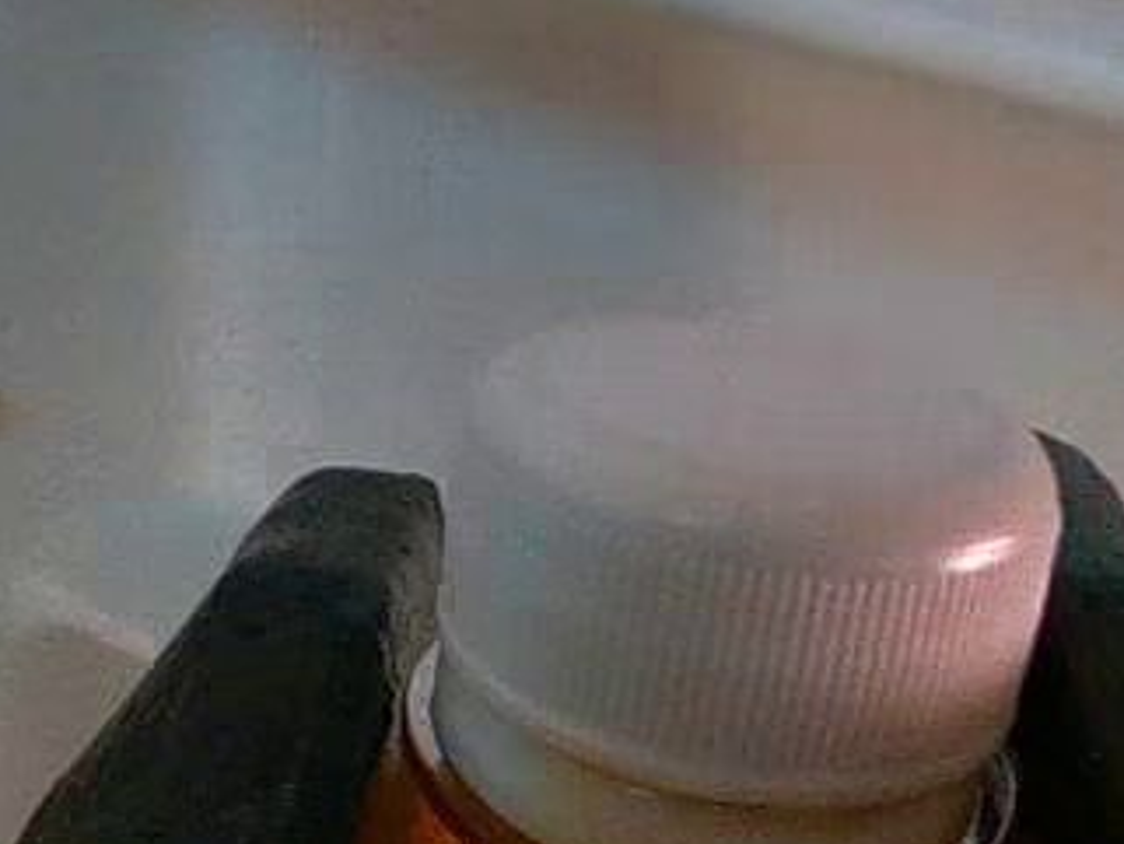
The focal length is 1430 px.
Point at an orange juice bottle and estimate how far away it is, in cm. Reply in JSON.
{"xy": [691, 793], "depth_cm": 6.3}
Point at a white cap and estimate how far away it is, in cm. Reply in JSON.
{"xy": [751, 558], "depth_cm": 6.0}
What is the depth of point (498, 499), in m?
0.066
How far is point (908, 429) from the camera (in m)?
0.069
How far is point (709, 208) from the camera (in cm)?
28.3
